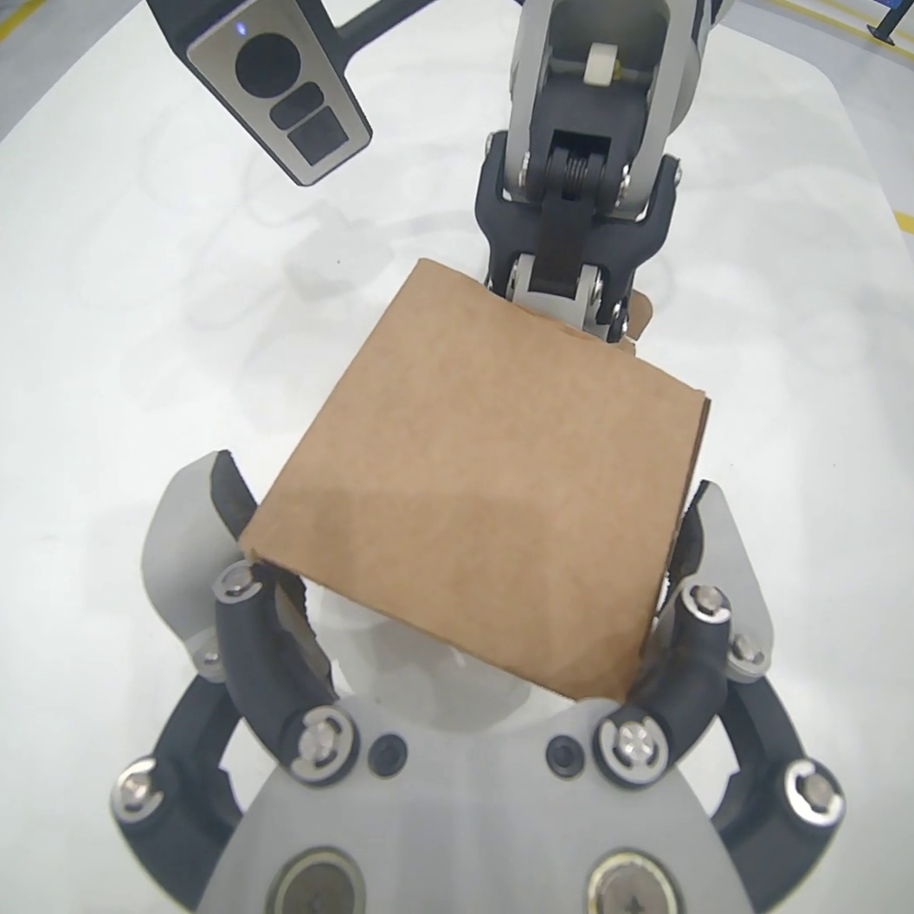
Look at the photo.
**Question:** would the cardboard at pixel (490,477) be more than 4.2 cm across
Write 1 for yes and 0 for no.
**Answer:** 1

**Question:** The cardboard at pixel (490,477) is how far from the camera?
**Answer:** 9.4 cm

